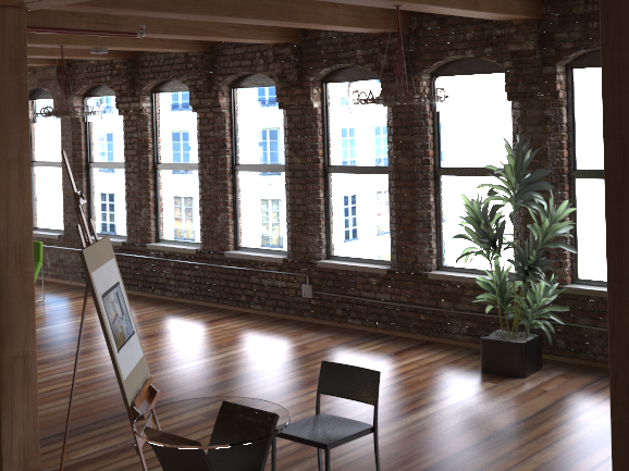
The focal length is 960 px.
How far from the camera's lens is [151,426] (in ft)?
14.7

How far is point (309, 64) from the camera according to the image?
10513 millimetres

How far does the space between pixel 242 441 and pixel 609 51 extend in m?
2.22

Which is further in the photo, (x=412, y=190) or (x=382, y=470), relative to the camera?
(x=412, y=190)

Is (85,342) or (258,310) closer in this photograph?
(85,342)

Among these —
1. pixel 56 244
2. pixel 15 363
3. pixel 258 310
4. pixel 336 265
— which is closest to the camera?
pixel 15 363

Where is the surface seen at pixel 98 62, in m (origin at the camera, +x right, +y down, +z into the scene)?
(-2.95, -2.35, 12.94)

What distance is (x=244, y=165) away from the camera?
11.6 m

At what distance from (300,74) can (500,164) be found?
2.55 metres

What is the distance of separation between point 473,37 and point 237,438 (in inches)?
232

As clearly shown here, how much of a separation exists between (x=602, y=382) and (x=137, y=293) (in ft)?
21.7

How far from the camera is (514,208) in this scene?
27.5ft

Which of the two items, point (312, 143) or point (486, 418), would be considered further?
point (312, 143)

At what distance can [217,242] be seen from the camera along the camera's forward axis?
466 inches

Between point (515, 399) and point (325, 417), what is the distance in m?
3.08

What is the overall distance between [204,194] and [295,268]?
5.51 feet

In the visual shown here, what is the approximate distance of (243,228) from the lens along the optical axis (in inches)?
463

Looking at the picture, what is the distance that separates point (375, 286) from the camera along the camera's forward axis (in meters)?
10.3

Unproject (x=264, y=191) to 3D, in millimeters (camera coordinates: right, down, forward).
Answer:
(-589, -519, 11465)

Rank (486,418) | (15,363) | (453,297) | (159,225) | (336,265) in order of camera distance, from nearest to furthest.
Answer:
(15,363) < (486,418) < (453,297) < (336,265) < (159,225)

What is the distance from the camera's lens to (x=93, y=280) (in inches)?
223

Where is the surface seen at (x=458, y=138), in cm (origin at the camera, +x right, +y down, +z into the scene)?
(145, -97, 967)

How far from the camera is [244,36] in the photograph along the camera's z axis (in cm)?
988
